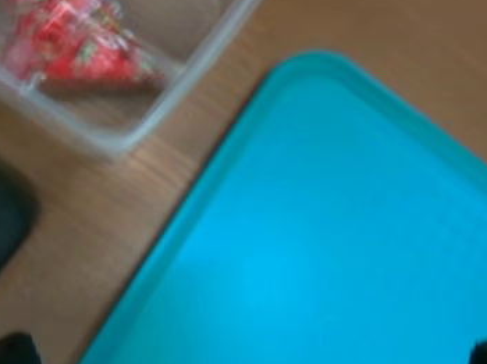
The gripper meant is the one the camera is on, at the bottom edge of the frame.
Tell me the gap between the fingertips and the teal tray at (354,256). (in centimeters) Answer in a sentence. The separation between the fingertips and the teal tray at (354,256) measures 25.5 centimeters.
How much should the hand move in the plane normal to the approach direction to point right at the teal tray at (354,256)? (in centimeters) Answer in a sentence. In the end effector's frame, pointing the fingers straight at the teal tray at (354,256) calls for a shift of 7.4 centimeters right and 11.7 centimeters down.
